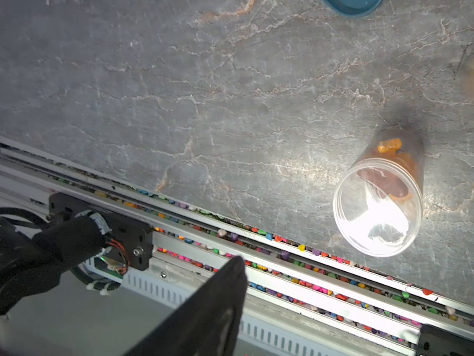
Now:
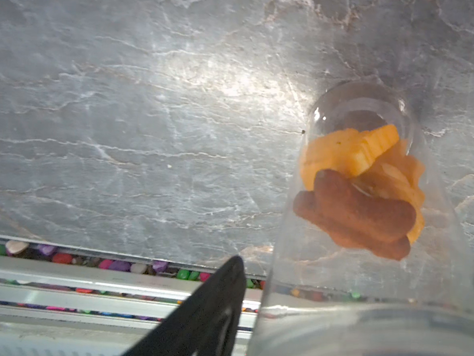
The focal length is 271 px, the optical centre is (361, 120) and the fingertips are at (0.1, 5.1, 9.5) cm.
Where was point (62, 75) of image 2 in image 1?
[274, 133]
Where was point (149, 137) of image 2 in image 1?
[299, 161]
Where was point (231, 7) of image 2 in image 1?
[338, 100]
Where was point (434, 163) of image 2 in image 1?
[436, 174]
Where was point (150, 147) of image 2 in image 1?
[299, 166]
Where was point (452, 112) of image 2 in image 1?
[441, 143]
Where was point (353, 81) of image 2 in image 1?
[388, 129]
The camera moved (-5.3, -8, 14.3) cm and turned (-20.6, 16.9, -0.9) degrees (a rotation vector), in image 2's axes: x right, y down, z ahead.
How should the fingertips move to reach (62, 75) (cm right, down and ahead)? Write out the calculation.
Match in image 1: (274, 133)
Lens distortion: small
Corrected for the turn = (274, 133) rotated by (20.6, -16.9, 0.9) degrees = (165, 23)
Disparity in x = 165 - 62 = 103 px
Pixels from centre = 165 - 361 = -196 px
Depth = (focal length · move right - pixels from centre · move ahead) / disparity = (271 · (-5.3) - (-196) · 14.3) / 103 = (-1436.3 - (-2802.8)) / 103 = 1366.5 / 103 = 13.3 cm
Right of the camera ≈ -14.7 cm
Down from the camera ≈ -2.0 cm
From the fingertips = (right, down, depth) - fingertips = (-14.7, -2.0, 13.3) - (0.1, 5.1, 9.5) = (-14.8, -7.1, 3.8) cm
Is that point where the fingertips would close? no
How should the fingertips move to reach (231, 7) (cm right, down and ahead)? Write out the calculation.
Match in image 1: (338, 100)
Lens distortion: small, but non-square pixels can throw off triangulation
Depth ≈ 12.3 cm
Right of the camera ≈ -5.9 cm
Down from the camera ≈ -4.8 cm
From the fingertips = (right, down, depth) - fingertips = (-5.9, -4.8, 12.3) - (0.1, 5.1, 9.5) = (-6.0, -9.9, 2.8) cm
Is that point where the fingertips would close? no
